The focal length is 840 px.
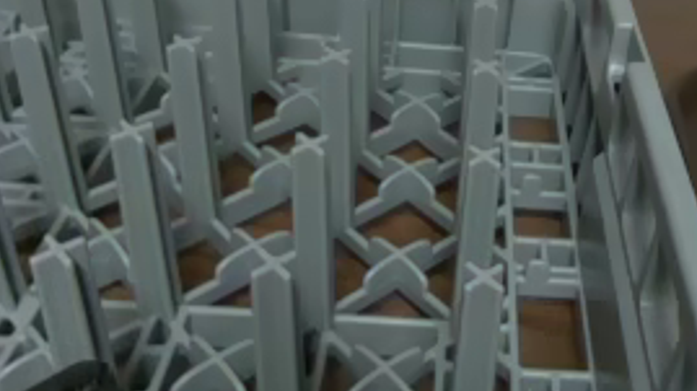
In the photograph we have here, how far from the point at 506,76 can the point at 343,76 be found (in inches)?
6.31

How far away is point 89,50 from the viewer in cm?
38.6

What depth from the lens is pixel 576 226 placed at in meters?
0.342

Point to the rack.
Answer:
(244, 260)

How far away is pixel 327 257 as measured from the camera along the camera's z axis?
0.288 metres

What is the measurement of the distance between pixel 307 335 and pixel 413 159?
124 mm

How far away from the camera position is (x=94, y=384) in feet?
0.334

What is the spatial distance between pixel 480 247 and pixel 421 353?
0.150ft

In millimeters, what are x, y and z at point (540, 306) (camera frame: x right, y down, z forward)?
(75, 43, 325)

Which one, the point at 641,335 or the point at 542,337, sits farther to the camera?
the point at 542,337

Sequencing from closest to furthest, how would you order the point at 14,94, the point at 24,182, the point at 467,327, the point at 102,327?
the point at 467,327, the point at 102,327, the point at 24,182, the point at 14,94

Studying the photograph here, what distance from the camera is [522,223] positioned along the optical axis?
1.174 ft

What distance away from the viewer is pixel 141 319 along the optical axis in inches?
12.33

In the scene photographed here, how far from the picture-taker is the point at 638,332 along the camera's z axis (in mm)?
238

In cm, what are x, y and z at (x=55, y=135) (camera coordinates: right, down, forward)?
(-10.9, -2.4, 34.5)

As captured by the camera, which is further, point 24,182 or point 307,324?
point 24,182

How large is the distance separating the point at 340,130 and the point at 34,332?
0.122m

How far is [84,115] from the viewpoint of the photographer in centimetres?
42.5
